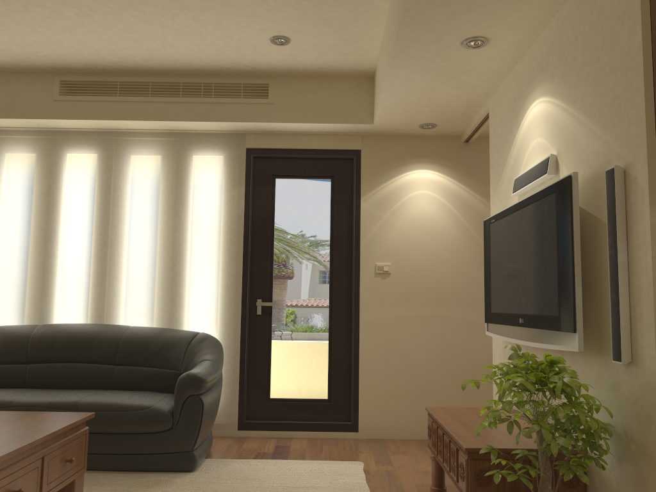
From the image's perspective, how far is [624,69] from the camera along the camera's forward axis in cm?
222

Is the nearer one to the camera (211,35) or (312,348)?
(211,35)

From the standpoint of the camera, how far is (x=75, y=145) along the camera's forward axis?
4.97 metres

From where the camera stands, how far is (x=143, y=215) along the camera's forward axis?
491 centimetres

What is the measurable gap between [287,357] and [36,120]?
114 inches

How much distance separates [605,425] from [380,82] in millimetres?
2750

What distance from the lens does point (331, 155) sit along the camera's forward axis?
16.4 feet

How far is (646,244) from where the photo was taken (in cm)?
205

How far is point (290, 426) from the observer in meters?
4.75

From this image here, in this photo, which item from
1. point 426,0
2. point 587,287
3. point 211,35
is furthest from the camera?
point 211,35

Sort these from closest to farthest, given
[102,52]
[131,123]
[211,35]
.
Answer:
[211,35], [102,52], [131,123]

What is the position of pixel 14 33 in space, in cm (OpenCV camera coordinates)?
(-224, -152, 406)

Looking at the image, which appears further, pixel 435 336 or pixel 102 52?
pixel 435 336

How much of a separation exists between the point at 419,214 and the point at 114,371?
279 cm

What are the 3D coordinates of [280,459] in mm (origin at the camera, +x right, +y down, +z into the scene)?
(-341, 1528, 4064)

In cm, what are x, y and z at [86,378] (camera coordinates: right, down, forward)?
(-184, 101, 432)

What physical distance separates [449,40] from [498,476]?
2.29 meters

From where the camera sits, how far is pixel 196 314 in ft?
15.8

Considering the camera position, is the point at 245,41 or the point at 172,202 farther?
the point at 172,202

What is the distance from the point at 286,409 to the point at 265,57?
2861 mm

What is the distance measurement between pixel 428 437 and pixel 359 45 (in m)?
2.74

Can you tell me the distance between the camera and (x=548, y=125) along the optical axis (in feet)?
9.82

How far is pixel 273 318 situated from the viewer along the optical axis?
4899 millimetres
